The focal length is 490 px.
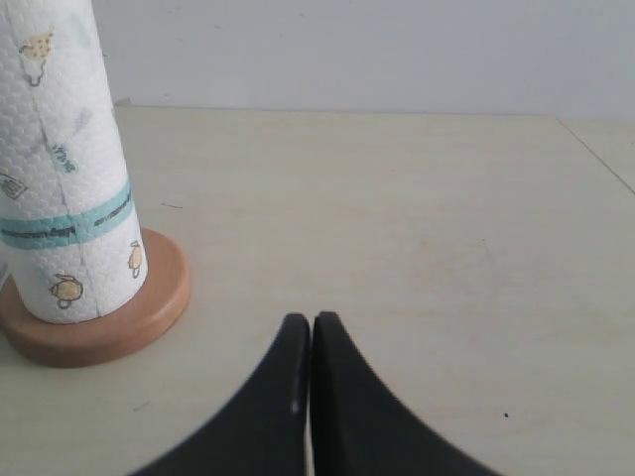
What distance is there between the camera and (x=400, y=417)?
7.5cm

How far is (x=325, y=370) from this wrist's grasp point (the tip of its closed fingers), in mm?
30

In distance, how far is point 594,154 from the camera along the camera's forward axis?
591 mm

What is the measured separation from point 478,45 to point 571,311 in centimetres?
37.7

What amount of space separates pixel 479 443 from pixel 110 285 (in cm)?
24.2

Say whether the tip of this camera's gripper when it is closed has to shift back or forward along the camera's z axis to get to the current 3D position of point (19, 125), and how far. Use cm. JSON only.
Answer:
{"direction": "forward", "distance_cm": 11.5}

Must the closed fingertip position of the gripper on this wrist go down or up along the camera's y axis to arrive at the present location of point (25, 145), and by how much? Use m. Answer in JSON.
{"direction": "up", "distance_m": 0.067}

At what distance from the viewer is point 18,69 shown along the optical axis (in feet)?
0.72

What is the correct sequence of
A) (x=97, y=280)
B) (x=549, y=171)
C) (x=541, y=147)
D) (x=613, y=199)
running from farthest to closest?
(x=541, y=147) → (x=549, y=171) → (x=613, y=199) → (x=97, y=280)

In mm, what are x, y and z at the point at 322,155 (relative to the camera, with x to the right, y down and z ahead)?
(8, -73, 565)

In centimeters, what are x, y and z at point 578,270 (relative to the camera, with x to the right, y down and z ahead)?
(21.8, 4.4, 41.0)

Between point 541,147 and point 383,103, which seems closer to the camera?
point 541,147

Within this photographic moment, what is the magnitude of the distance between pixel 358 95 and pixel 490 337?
1.318 feet

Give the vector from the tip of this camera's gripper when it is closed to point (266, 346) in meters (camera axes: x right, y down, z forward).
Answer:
(-0.033, 0.055, 0.212)

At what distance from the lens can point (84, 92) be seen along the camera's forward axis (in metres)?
0.25

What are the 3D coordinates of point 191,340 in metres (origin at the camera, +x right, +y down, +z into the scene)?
(-0.085, 0.084, 0.335)

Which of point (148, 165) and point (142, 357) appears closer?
point (142, 357)

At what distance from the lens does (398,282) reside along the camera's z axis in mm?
389

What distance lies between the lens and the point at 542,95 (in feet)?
2.15

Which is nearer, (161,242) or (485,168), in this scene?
(161,242)

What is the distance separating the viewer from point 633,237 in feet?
1.48

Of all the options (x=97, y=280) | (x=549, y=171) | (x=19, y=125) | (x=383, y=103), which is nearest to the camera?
(x=19, y=125)

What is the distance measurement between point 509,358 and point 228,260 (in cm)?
22.4

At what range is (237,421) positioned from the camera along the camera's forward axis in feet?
0.23

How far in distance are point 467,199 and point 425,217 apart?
0.193 ft

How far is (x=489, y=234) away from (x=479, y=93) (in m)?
0.28

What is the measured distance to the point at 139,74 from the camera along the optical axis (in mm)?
639
